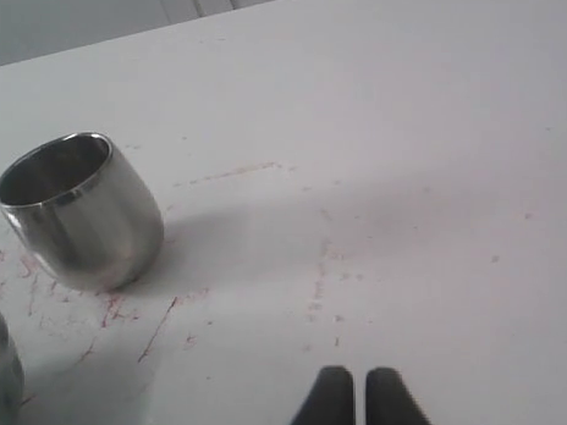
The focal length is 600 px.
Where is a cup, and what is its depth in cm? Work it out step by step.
Pixel: (80, 211)
Edges: (37, 148), (131, 280)
Apparent span = √((131 - 37)² + (280 - 148)²) = 162 px
Actual span ≈ 9.7 cm
Distance = focal length · actual span / apparent span = 600 · 9.7 / 162 = 35.9 cm
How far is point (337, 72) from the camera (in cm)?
53.7
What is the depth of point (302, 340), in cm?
32.3
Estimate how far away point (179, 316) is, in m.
0.354
